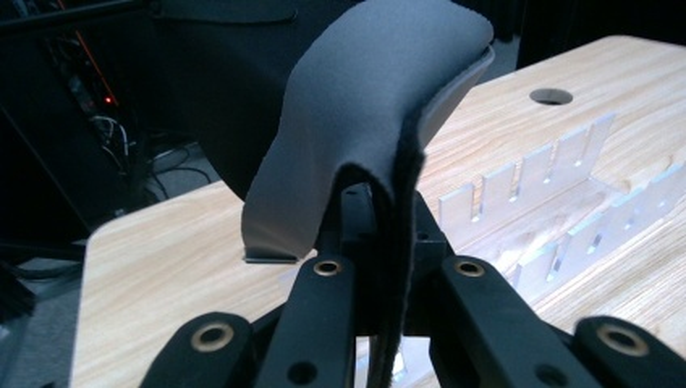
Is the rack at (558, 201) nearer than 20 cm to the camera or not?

No.

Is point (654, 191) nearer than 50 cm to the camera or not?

Yes.

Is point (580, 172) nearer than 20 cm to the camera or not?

No.

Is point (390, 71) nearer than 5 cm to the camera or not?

No.

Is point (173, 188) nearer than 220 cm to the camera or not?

Yes.

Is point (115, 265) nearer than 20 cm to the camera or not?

No.

